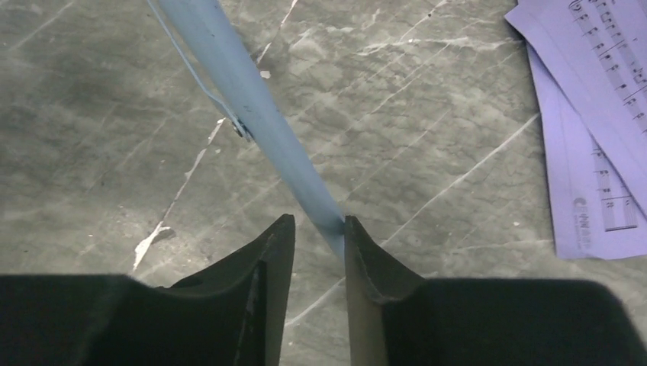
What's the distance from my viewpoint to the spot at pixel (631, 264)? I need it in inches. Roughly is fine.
9 in
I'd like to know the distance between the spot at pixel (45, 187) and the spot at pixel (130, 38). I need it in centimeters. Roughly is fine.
11 cm
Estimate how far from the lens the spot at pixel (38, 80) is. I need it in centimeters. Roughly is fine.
22 cm
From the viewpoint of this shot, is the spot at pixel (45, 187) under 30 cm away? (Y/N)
Y
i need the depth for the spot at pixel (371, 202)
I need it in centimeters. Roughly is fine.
22 cm
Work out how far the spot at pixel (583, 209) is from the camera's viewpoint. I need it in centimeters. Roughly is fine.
22 cm
